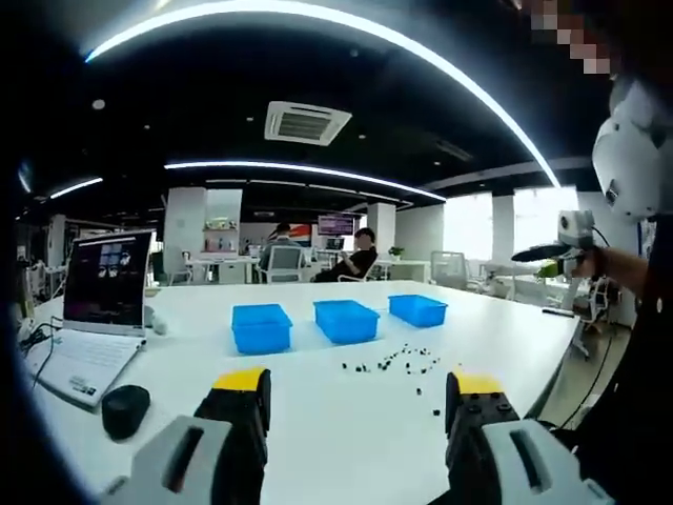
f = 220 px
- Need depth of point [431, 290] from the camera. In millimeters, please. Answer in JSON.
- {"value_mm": 1148}
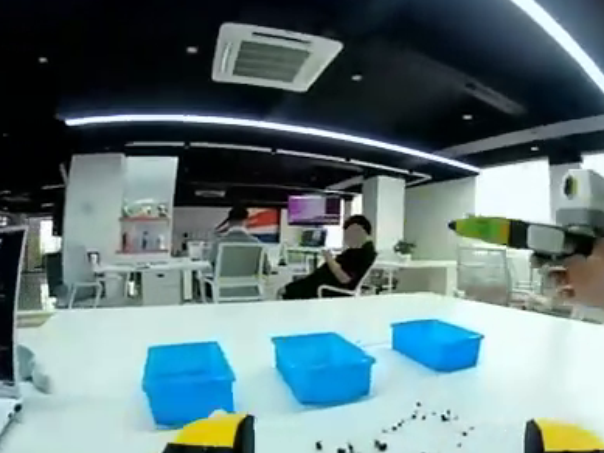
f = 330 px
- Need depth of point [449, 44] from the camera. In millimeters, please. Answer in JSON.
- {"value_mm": 2044}
